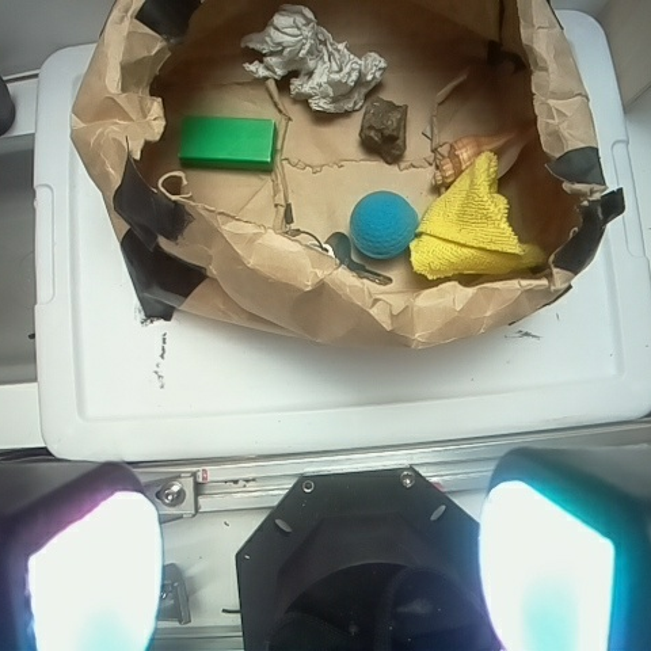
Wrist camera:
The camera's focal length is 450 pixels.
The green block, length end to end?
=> ~6.5 centimetres
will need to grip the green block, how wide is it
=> ~3.4 centimetres
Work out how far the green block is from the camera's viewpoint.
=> ~29.4 centimetres
